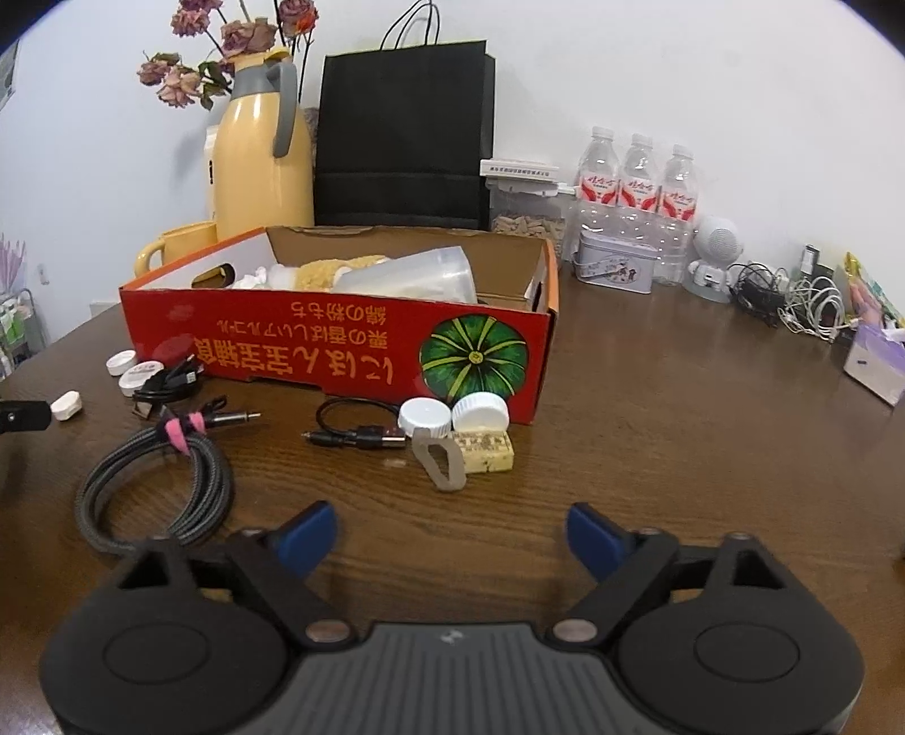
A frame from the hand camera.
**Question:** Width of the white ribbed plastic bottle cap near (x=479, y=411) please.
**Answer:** 0.019 m

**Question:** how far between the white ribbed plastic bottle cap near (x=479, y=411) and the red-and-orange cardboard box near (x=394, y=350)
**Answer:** 0.059 m

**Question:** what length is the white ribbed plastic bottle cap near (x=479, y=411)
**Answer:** 0.029 m

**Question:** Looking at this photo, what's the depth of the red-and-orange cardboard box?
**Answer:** 0.229 m

